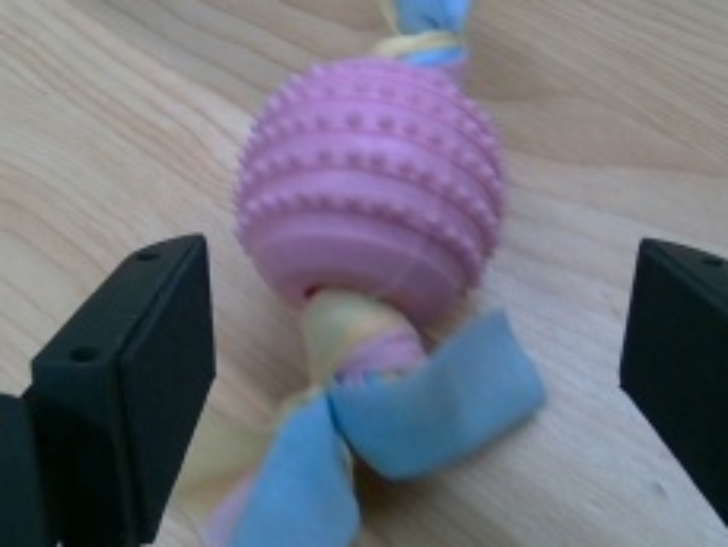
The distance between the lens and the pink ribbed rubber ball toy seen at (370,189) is 12.2 cm.
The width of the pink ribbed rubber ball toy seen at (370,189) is 5.1 cm.
